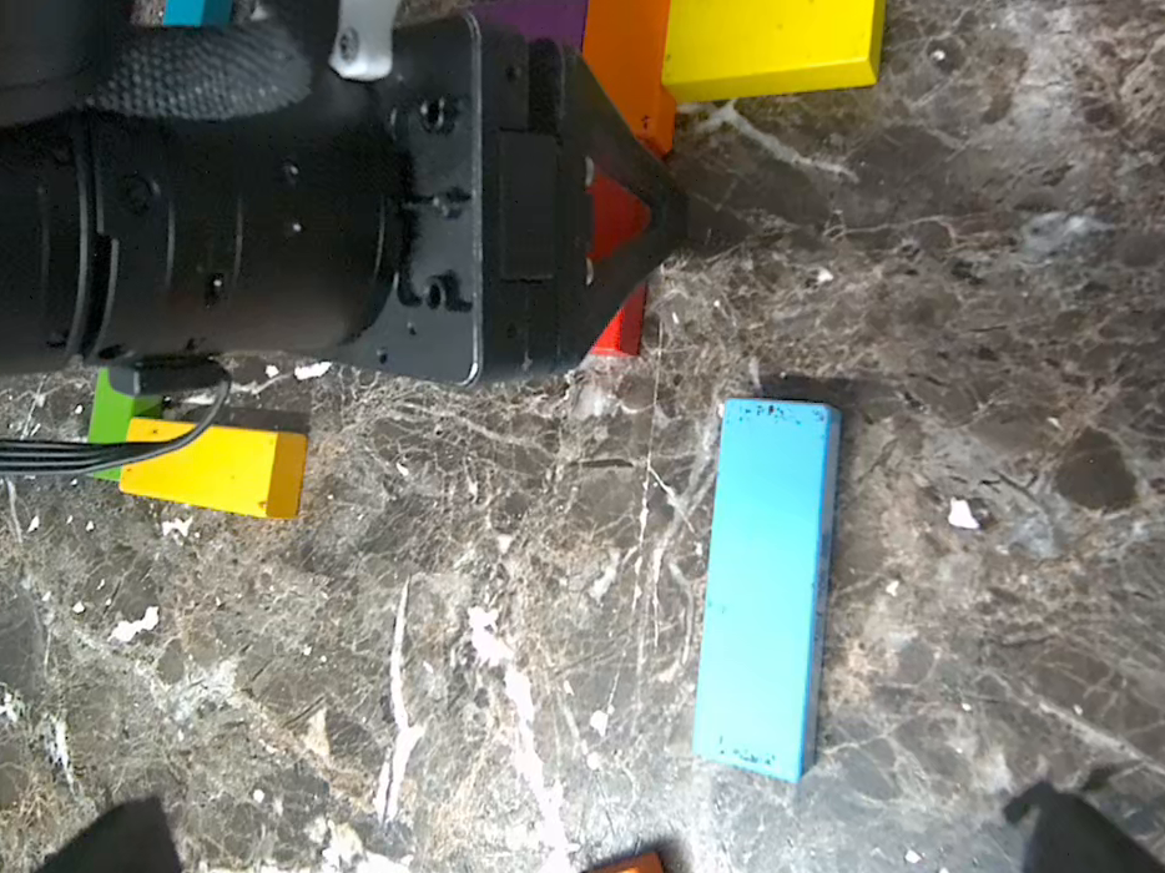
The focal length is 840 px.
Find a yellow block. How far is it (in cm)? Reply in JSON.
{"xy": [780, 29], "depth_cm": 23.3}
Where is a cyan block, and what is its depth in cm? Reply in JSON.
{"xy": [771, 528], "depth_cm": 21.4}
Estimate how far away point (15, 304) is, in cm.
12.5
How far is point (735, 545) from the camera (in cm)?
21.8
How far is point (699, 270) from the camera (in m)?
0.250
